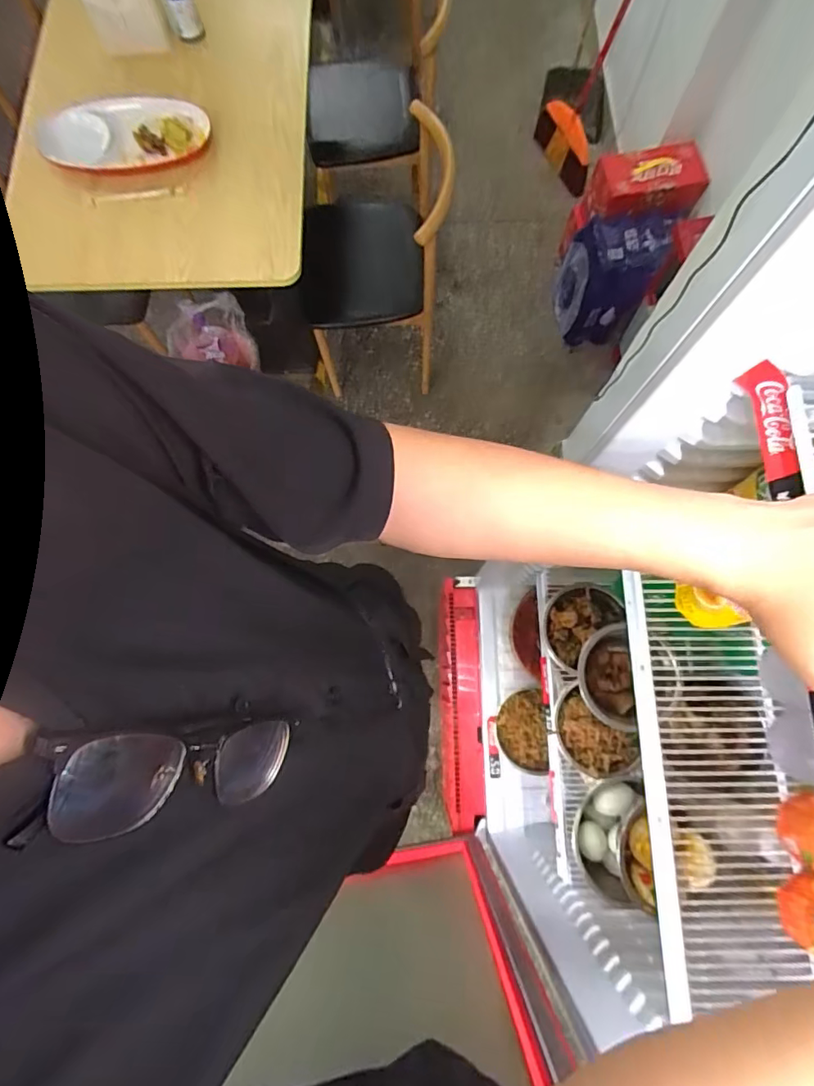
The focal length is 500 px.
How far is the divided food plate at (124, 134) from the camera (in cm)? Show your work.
Endpoints: (37, 143), (211, 128)
Actual span ≈ 33.0 cm
Apparent span = √((211 - 37)² + (143 - 128)²) = 175 px
Depth = focal length × actual span / apparent span = 500 × 33.0 / 175 = 94.3 cm
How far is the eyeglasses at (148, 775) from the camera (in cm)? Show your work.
Endpoints: (27, 751), (290, 738)
Actual span ≈ 12.5 cm
Apparent span = √((290 - 27)² + (751 - 738)²) = 263 px
Depth = focal length × actual span / apparent span = 500 × 12.5 / 263 = 23.8 cm
